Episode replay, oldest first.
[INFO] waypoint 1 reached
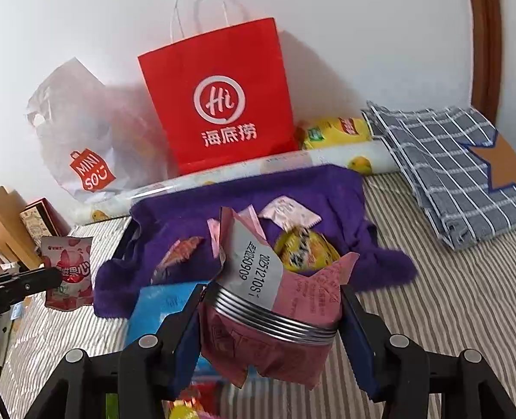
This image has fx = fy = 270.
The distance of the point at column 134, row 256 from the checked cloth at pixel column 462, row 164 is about 53 centimeters.
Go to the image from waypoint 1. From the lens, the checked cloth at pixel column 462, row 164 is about 33 centimeters away.
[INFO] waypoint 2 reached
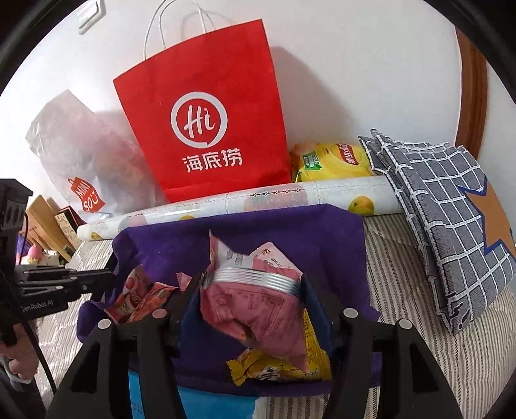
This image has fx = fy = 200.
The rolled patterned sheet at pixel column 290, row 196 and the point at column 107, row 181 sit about 31 centimeters from each other.
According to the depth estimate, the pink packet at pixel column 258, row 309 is 9 centimeters from the camera.
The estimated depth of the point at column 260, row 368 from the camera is 11 centimeters.
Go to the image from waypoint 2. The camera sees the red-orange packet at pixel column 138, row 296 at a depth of 18 centimeters.
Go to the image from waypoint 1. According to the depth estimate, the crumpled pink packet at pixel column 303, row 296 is 9 centimeters from the camera.
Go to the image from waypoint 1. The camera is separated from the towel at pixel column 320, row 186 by 39 centimeters.
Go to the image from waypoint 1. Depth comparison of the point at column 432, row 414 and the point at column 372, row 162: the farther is the point at column 372, row 162.
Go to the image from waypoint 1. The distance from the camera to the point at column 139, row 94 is 49 centimeters.
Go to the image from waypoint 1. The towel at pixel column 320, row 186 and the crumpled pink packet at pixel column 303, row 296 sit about 32 centimeters from each other.
